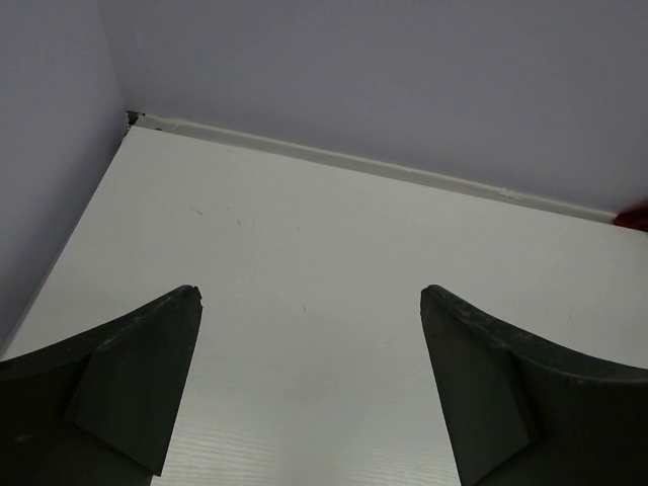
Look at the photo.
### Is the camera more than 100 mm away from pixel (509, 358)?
No

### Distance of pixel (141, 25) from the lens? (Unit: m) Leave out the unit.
0.498

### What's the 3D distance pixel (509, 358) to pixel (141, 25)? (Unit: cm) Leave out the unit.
58.5

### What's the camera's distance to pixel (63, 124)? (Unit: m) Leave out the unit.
0.457

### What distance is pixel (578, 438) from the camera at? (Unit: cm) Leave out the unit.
5.9

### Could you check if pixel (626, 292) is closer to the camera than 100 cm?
Yes

